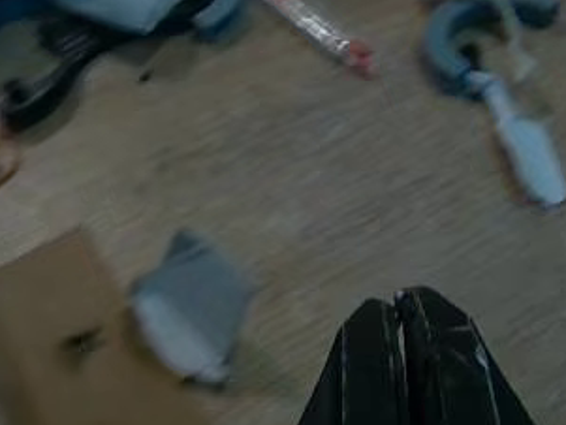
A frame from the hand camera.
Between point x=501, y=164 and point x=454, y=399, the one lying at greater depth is point x=501, y=164.
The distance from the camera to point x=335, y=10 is twelve inches.
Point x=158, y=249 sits ten inches from the camera.
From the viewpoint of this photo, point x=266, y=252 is nine inches away.
